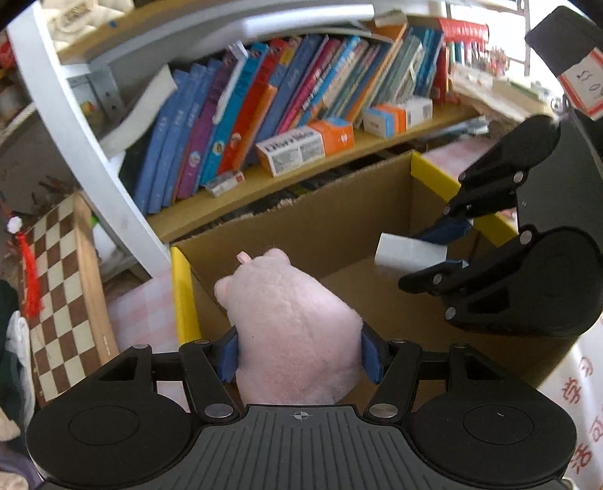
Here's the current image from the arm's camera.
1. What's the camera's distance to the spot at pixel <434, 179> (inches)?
8.9 inches.
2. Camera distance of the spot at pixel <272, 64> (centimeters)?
33.6 centimeters.
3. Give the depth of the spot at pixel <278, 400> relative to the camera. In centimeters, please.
11.2 centimeters.
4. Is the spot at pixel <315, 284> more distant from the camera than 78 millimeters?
Yep.
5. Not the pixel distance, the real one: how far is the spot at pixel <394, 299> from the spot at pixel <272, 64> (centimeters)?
35.9 centimeters.
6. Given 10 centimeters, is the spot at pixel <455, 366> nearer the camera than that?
Yep.
